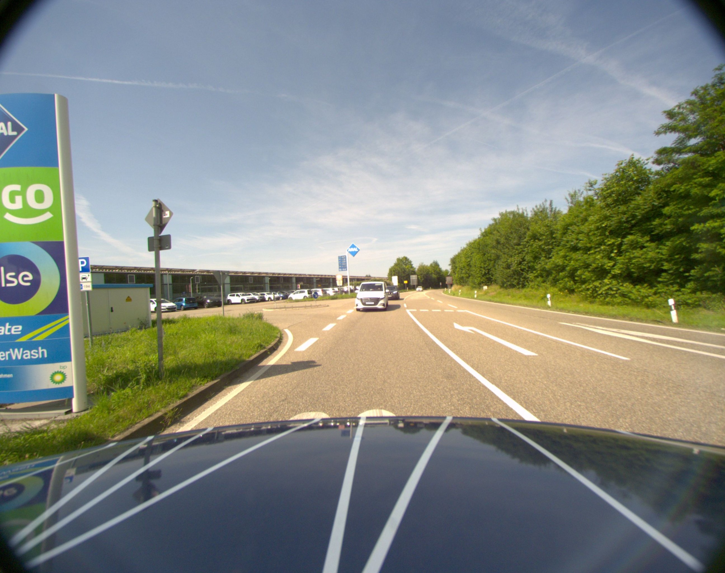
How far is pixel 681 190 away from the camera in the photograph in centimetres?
1086

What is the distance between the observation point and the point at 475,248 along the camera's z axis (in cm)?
4034

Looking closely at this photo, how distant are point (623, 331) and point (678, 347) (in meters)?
2.45

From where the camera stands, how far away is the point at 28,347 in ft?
9.66

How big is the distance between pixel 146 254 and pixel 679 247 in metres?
20.0

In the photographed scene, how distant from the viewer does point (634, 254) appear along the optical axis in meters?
14.2

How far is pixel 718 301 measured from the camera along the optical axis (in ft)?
35.7

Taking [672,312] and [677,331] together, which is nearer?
[677,331]

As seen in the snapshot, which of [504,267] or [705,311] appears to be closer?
[705,311]

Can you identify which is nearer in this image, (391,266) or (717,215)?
(717,215)

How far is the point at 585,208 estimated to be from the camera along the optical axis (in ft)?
65.1

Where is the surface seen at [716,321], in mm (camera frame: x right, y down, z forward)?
(13951, 1270, 10068)

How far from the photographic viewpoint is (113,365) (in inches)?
202

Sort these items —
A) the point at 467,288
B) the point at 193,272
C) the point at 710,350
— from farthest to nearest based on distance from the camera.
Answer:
the point at 467,288
the point at 193,272
the point at 710,350

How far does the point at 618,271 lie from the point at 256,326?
2015cm

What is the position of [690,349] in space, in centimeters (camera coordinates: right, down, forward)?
(863, 158, 673)

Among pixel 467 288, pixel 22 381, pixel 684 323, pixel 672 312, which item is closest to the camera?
pixel 22 381

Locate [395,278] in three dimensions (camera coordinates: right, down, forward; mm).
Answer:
(8341, -2806, 68092)

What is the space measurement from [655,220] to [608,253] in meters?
2.80

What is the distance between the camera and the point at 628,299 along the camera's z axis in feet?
47.8

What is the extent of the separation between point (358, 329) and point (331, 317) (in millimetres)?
4130

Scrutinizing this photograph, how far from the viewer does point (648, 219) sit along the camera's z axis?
544 inches

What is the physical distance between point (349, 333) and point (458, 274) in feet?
170
